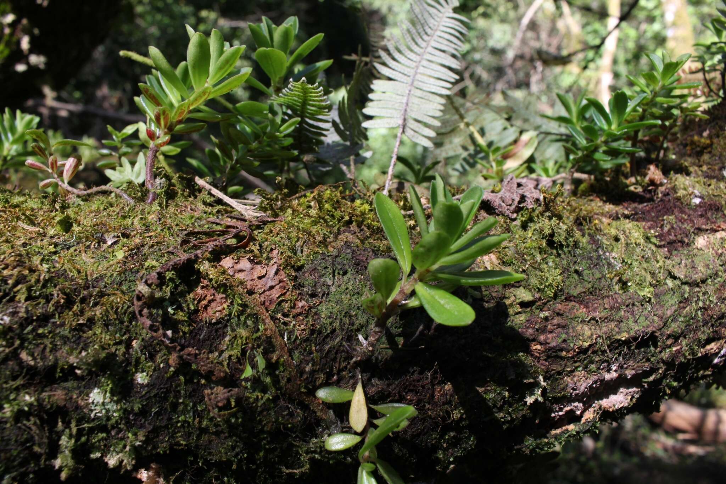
For the plant stem at pixel x=387, y=316, the width is 0.5 cm.
Measured along its longest side, the fleshy green leaf at pixel x=479, y=277 is about 4.4 cm.
The distance from the camera to the fleshy green leaf at pixel x=479, y=277 is 27.7 cm.
